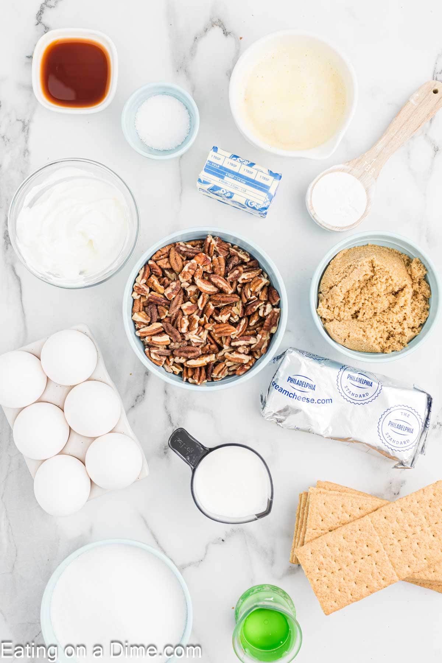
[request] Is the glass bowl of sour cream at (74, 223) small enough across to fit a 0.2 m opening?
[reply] yep
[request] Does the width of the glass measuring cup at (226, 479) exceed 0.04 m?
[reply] yep
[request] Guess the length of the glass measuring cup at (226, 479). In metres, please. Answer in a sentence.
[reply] Lengthwise, the glass measuring cup at (226, 479) comes in at around 0.099 m.
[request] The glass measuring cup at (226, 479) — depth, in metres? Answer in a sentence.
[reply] As far as I can tell, the glass measuring cup at (226, 479) is 0.566 m from the camera.
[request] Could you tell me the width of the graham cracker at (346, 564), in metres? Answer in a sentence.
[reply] A grasp on the graham cracker at (346, 564) requires a jaw opening of about 0.059 m.
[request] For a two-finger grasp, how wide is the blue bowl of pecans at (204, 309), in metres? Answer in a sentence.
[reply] The span of the blue bowl of pecans at (204, 309) from edge to edge is 0.127 m.
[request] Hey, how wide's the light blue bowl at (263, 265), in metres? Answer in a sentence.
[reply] The estimated width of the light blue bowl at (263, 265) is 0.126 m.
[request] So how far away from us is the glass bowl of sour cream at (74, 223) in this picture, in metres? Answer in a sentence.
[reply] The glass bowl of sour cream at (74, 223) has a depth from the camera of 0.556 m.
